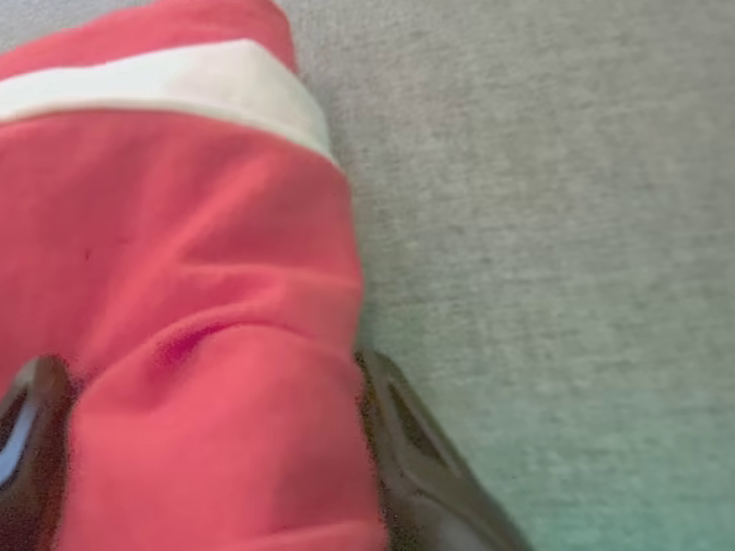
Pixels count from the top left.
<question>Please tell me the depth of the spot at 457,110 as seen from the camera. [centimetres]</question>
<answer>The camera is 14 cm from the spot at 457,110.</answer>
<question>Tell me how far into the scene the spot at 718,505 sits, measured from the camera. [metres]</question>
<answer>Estimated at 0.09 m.</answer>
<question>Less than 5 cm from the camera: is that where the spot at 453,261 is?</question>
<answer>No.</answer>
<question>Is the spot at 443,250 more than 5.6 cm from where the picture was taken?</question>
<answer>Yes.</answer>
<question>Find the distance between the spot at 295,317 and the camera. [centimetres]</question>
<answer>About 9 cm.</answer>
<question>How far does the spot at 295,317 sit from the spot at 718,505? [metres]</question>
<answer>About 0.05 m apart.</answer>
